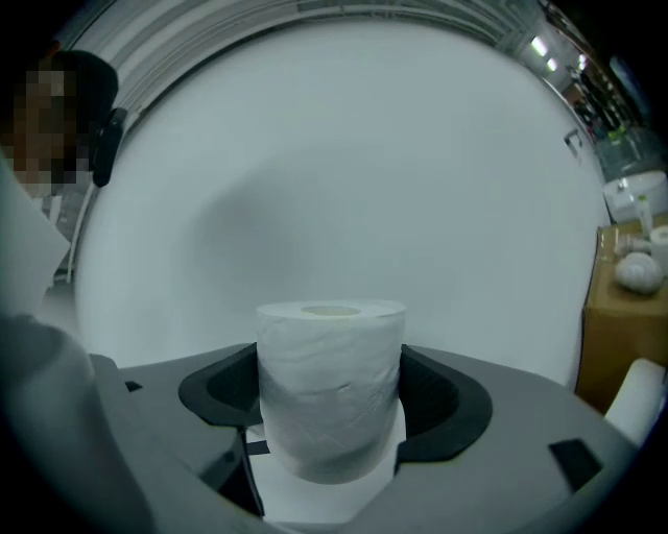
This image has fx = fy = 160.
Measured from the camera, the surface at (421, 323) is 0.186 m away.
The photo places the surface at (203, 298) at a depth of 0.212 m.
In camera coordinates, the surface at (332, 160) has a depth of 0.213 m.
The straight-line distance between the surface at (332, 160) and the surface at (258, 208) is 0.134 m.
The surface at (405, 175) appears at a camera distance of 0.203 m.
